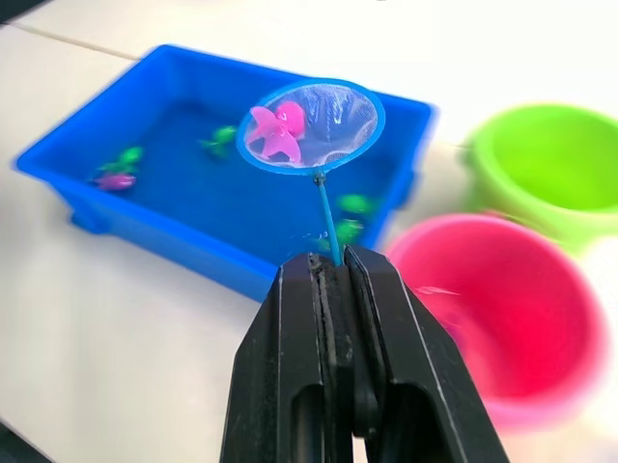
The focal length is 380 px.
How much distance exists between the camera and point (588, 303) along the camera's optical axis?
0.631 ft

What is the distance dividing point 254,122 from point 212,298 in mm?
163

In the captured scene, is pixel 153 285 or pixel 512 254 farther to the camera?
pixel 153 285

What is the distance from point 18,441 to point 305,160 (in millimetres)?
272

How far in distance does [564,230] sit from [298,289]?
237 millimetres

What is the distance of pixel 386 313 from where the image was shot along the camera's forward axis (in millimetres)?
64

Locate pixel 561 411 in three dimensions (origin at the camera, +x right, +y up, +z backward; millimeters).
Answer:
(114, -82, -166)

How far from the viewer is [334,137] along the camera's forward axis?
0.628ft

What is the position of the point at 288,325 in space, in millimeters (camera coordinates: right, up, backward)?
(-3, -16, -62)

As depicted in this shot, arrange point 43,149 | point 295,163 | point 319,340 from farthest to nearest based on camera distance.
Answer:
point 43,149, point 295,163, point 319,340

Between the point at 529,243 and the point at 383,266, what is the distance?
18.5cm

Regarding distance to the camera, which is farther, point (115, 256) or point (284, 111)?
point (115, 256)

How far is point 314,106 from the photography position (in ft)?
0.640

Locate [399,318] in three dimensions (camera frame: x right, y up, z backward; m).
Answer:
(0.015, -0.015, -0.063)

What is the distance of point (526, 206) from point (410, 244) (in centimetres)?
8.6

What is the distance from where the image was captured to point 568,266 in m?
0.204

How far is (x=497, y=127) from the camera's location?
0.275 m

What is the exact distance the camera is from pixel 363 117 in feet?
0.618

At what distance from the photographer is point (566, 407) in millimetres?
166

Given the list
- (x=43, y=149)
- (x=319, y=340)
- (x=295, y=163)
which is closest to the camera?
(x=319, y=340)

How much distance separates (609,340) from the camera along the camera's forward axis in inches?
7.02

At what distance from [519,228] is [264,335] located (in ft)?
0.679

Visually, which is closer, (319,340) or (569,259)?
(319,340)
